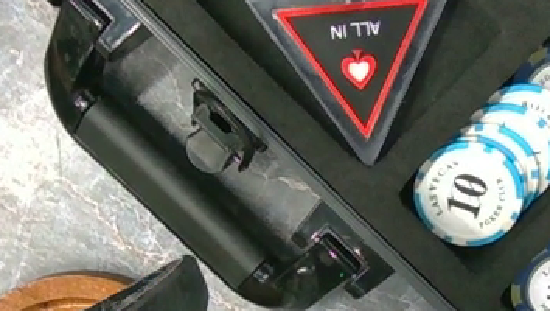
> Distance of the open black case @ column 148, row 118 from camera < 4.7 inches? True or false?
false
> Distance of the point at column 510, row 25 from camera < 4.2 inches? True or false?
false
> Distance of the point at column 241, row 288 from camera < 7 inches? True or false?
false
